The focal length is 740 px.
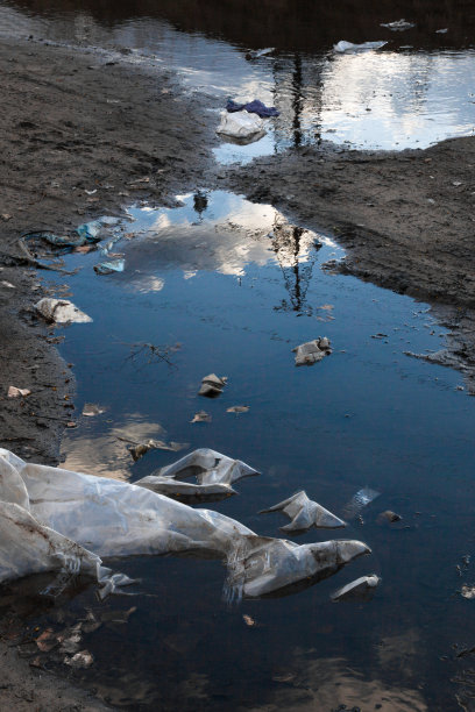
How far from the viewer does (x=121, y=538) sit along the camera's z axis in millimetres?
3090

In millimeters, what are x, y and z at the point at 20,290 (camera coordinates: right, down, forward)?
(-1520, -460, 5203)

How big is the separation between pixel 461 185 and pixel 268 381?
334 centimetres

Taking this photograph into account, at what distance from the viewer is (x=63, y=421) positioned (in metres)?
3.94

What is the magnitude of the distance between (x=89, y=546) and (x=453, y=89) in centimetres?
861

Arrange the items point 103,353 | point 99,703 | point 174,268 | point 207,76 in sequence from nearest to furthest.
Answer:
point 99,703
point 103,353
point 174,268
point 207,76

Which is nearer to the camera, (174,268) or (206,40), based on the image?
(174,268)

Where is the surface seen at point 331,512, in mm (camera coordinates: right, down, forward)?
(418, 699, 3316)

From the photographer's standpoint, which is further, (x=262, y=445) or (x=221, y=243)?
(x=221, y=243)

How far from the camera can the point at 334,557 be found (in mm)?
3037

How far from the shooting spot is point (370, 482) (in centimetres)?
350

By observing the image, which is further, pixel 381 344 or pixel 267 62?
pixel 267 62

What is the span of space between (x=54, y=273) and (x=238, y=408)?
2185 mm

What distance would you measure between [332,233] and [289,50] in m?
6.78

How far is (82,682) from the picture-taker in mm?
2533

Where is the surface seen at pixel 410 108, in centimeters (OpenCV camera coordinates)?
(211, -301, 905)

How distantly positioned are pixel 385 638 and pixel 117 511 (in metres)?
1.19

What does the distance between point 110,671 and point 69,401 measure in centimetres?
181

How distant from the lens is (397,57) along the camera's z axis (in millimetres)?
11508

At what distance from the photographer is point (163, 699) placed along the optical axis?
2.50 meters

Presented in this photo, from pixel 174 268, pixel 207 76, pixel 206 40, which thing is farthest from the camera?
pixel 206 40

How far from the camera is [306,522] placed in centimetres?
322

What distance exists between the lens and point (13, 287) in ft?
17.1
